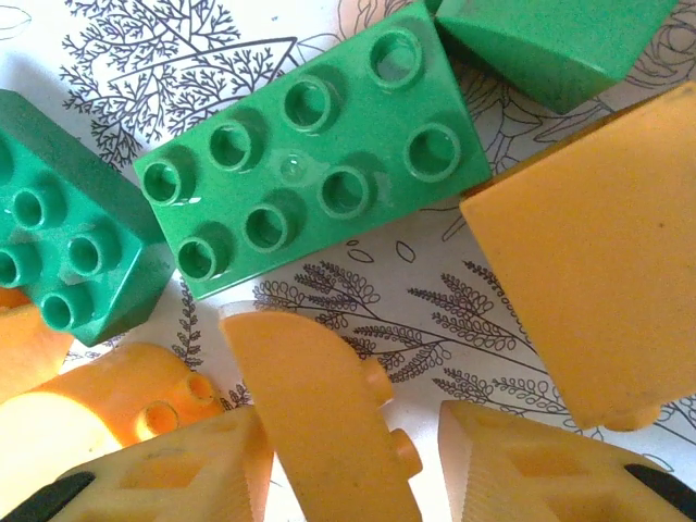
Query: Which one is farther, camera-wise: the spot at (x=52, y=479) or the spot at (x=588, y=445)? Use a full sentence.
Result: Of the spot at (x=52, y=479) and the spot at (x=588, y=445), the more distant from the viewpoint is the spot at (x=52, y=479).
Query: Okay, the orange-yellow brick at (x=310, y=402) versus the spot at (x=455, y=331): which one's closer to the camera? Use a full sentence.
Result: In the comparison between the orange-yellow brick at (x=310, y=402) and the spot at (x=455, y=331), the closer to the camera is the orange-yellow brick at (x=310, y=402).
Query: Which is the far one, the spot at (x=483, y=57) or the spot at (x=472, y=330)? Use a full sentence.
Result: For the spot at (x=483, y=57) versus the spot at (x=472, y=330), the deeper object is the spot at (x=472, y=330).
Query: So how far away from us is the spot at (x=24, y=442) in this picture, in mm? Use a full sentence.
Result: From where the picture was taken, the spot at (x=24, y=442) is about 93 mm away.
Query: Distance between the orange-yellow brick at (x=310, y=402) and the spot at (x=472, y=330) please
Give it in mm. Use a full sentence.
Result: From the orange-yellow brick at (x=310, y=402) to the spot at (x=472, y=330) it is 41 mm.
